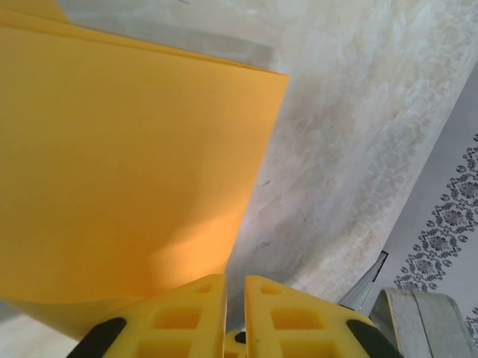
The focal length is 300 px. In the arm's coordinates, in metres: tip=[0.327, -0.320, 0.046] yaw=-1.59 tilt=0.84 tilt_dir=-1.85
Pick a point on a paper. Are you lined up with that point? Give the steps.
Paper: at (127, 164)
Going straight down, the gripper lands at: (181, 242)
Error right in the picture ≈ -0.012 m
Error up in the picture ≈ 0.040 m
Picture right, in the arm's axes = (cos(yaw), sin(yaw)) = (cos(-1.59), sin(-1.59)) = (-0.019, -1.000)
Picture up, in the arm's axes = (-sin(yaw), cos(yaw)) = (1.000, -0.019)
Move = error right × picture right + error up × picture up = -0.012 × (-0.019, -1.000) + 0.040 × (1.000, -0.019) = (0.040, 0.011) m
Goal = tip + move = (0.327, -0.320) + (0.040, 0.011) = (0.367, -0.309) m
Distance to move = √(0.040² + 0.011²) = 0.041 m
Lined up (within 0.02 m)? 0.041 ≥ 0.02, so no
